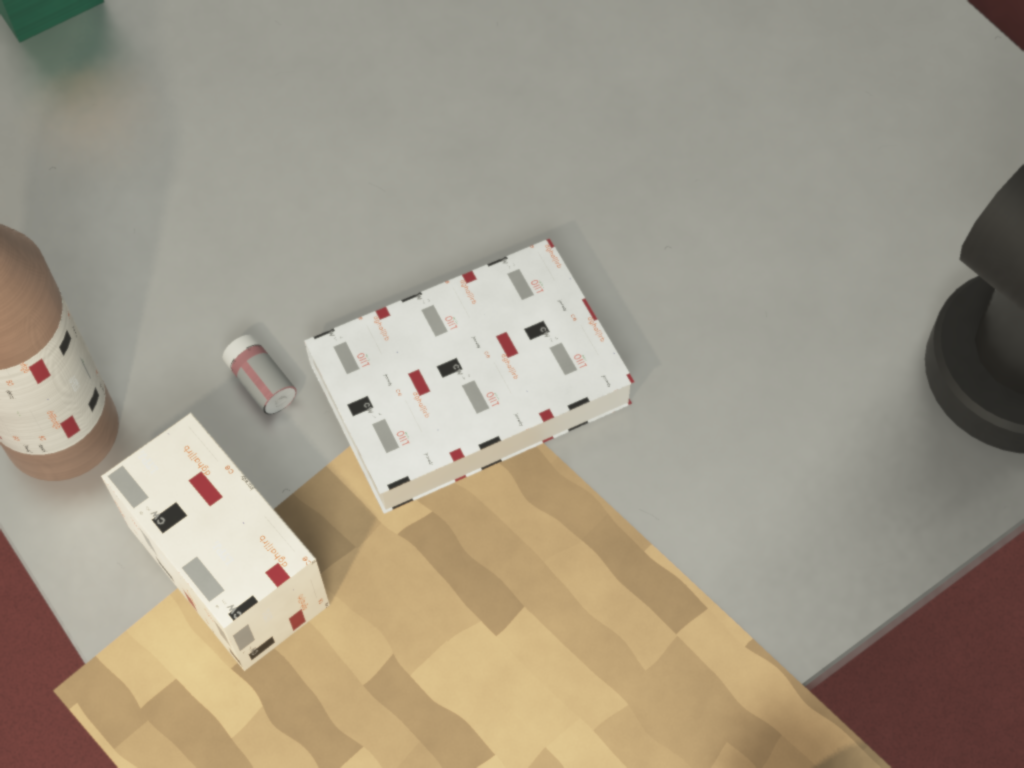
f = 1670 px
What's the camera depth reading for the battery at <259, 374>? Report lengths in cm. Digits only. 109.1
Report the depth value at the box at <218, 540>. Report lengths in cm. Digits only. 97.8
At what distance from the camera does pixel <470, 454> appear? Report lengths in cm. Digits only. 105.6
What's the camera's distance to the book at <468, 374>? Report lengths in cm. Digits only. 108.2
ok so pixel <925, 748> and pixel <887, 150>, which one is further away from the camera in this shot pixel <925, 748>
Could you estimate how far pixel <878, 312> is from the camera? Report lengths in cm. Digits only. 113.8
